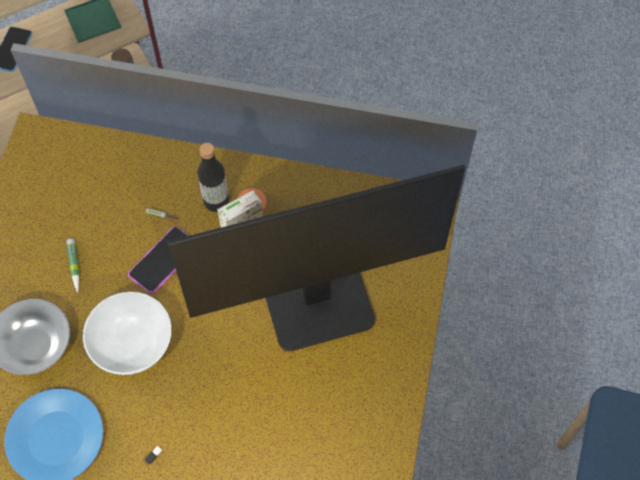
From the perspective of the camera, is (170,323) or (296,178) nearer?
(170,323)

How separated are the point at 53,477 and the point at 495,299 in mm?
1509

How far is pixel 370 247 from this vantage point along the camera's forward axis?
2089 millimetres

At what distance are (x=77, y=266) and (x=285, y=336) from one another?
498 mm

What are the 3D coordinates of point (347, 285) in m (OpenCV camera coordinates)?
(0.061, 0.102, 2.311)

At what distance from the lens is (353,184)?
2.437 meters

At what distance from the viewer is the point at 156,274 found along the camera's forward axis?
2324mm

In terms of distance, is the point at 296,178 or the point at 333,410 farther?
the point at 296,178

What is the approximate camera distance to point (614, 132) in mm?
3393

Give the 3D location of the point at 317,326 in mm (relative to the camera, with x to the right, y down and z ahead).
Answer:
(-5, 189, 2267)

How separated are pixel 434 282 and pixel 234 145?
649 mm

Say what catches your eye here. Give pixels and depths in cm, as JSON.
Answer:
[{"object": "bowl", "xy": [127, 333], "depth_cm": 226.5}, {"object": "phone", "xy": [156, 263], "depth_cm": 233.6}]

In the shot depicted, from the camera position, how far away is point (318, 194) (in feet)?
7.956

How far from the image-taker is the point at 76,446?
2154 mm

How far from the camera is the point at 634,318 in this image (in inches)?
122.10

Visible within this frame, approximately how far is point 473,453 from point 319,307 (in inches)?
35.05

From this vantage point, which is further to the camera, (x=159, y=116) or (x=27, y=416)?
(x=159, y=116)

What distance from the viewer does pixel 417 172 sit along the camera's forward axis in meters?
2.554
